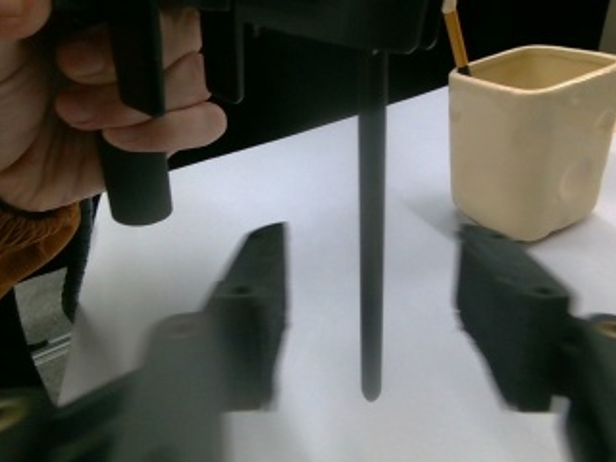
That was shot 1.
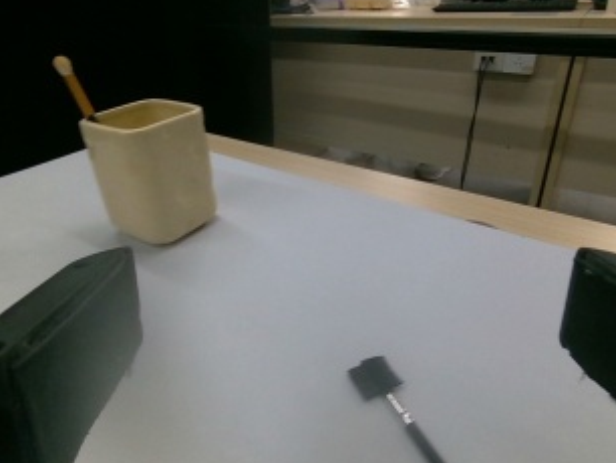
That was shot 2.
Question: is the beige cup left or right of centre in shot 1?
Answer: right

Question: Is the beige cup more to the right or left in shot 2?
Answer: left

